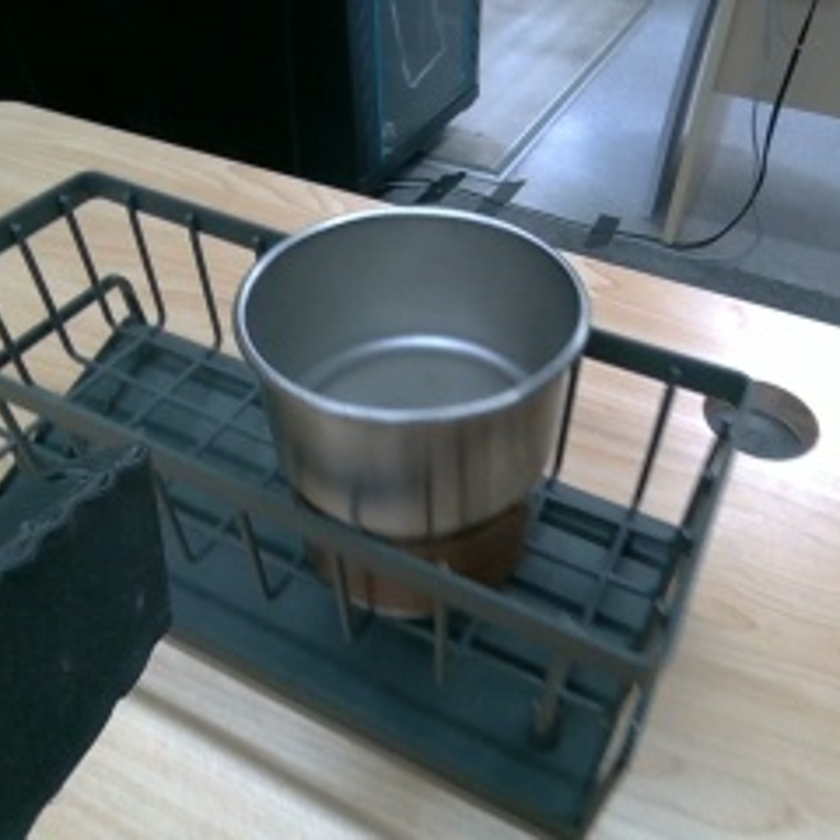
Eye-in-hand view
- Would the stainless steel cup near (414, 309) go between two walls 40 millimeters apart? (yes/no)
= No.
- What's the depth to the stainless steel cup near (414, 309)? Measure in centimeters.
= 21.4
